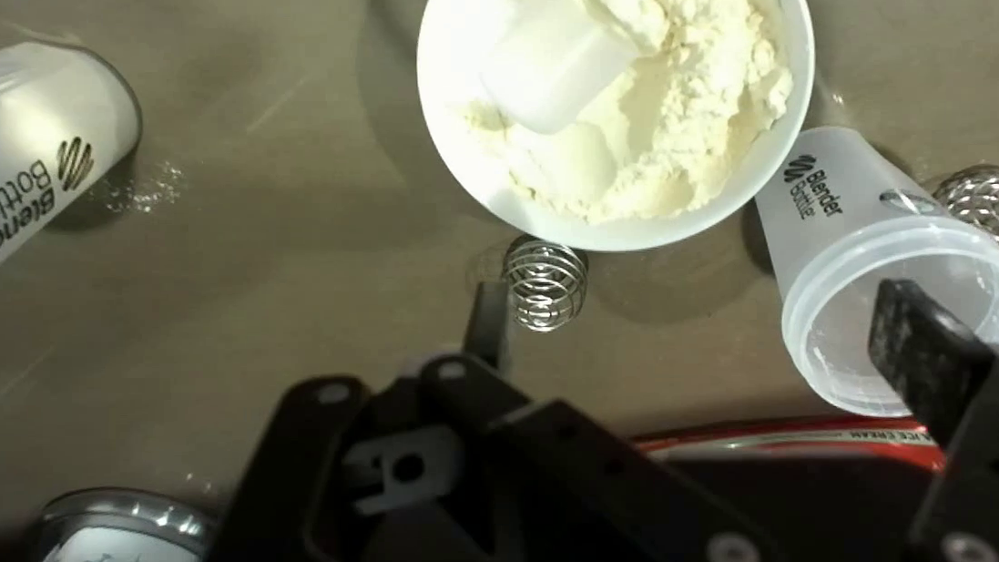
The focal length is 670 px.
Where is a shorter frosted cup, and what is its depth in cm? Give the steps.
Position in the image: (845, 194)
Edge pixels: (805, 380), (939, 203)
Size in pixels = √((939 - 805)² + (380 - 203)²) = 222 px
Actual size ≈ 9.0 cm
Depth = focal length × actual size / size in pixels = 670 × 9.0 / 222 = 27.2 cm
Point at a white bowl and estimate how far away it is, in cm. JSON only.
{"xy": [614, 231], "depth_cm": 33.1}
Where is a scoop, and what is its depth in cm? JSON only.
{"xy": [553, 62], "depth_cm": 27.7}
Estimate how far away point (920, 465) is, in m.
0.420
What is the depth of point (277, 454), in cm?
9.3
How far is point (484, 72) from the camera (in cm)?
28.3
